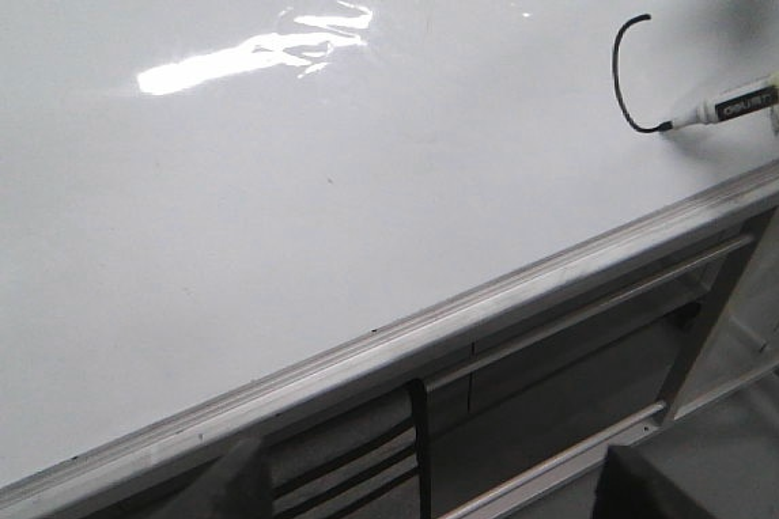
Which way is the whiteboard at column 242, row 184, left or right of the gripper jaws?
Left, as far as I can tell.
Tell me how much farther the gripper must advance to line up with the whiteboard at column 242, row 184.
18 centimetres forward.
